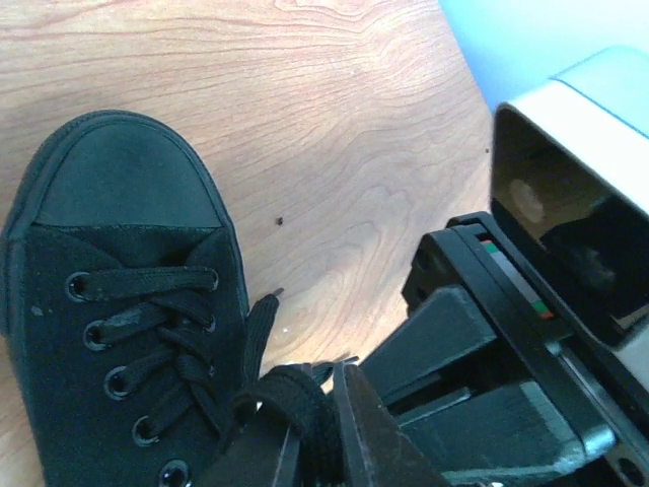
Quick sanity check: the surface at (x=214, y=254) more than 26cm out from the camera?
no
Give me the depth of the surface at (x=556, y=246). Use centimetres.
~7.9cm
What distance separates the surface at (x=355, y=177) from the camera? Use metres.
~0.302m
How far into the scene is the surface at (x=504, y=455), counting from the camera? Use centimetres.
~8.7cm
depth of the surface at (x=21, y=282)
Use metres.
~0.118m
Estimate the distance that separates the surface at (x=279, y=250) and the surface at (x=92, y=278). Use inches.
~4.8in
